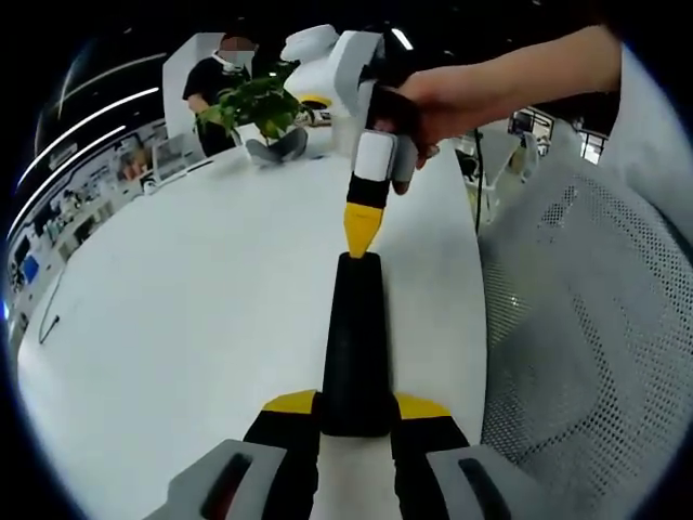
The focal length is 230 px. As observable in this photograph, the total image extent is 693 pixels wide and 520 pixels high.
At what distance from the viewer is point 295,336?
15.7 cm

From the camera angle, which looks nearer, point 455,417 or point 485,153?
point 455,417

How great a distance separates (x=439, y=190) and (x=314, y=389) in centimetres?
37.8

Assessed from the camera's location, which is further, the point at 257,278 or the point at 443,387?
the point at 257,278

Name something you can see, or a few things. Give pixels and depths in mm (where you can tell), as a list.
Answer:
- white bench [162, 325]
- black remote [355, 336]: 130 mm

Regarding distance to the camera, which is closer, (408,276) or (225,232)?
(408,276)

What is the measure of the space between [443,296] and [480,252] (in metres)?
0.100

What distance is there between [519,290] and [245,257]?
26.5 centimetres

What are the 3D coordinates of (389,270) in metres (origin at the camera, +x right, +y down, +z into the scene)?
(0.028, -0.009, 0.210)

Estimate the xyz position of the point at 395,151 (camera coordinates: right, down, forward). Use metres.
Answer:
(0.023, -0.080, 0.125)

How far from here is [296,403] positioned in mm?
87

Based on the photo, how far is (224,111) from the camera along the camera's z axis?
411 millimetres

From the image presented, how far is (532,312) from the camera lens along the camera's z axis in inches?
5.11

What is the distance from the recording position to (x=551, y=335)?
0.106 m

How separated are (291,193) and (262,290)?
0.745ft

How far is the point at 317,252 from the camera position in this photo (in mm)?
229

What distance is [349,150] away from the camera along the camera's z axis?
1.743ft

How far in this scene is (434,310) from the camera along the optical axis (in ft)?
0.574
